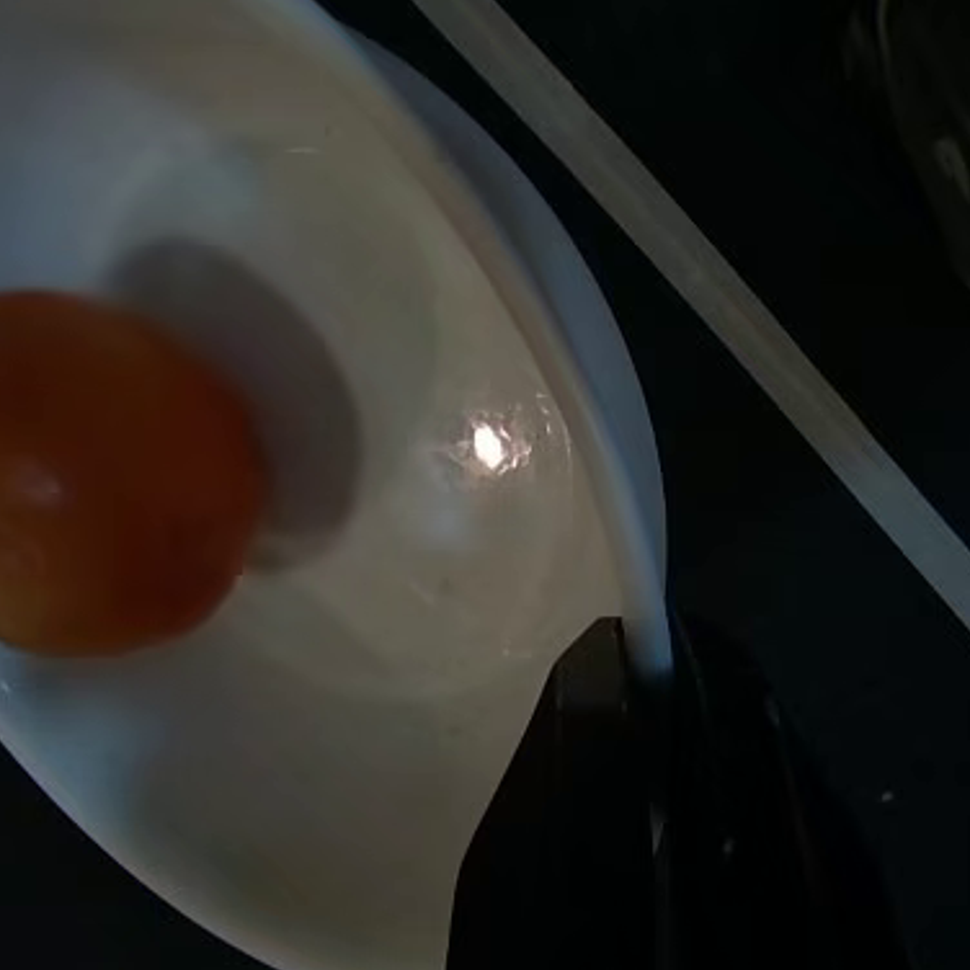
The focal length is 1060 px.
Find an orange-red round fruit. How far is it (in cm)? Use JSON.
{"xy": [70, 463], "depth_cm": 13.5}
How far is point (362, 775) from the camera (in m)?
0.165
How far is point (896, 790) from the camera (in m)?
0.393
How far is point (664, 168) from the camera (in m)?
0.307
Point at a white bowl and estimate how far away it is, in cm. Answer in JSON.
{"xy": [395, 770], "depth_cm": 16.3}
